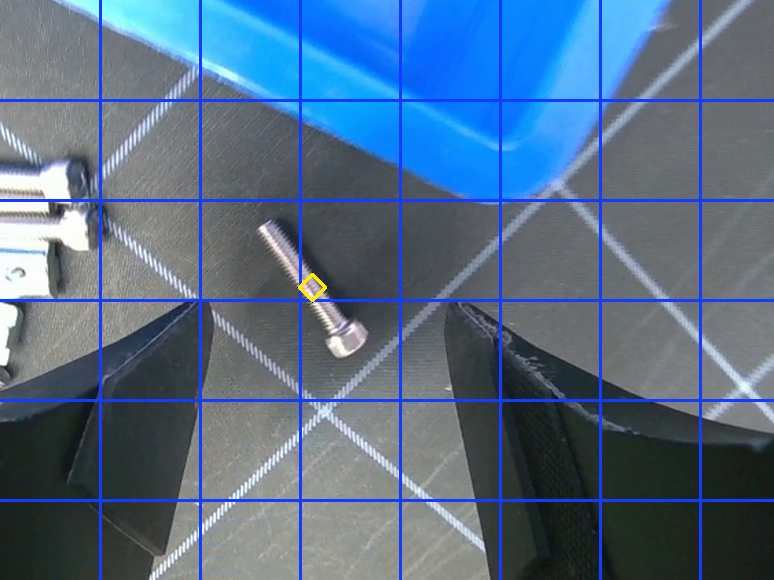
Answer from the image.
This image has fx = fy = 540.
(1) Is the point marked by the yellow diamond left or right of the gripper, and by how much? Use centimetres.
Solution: Left 0.5 cm
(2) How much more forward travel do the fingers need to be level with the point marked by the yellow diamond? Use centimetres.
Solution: 1.9 cm
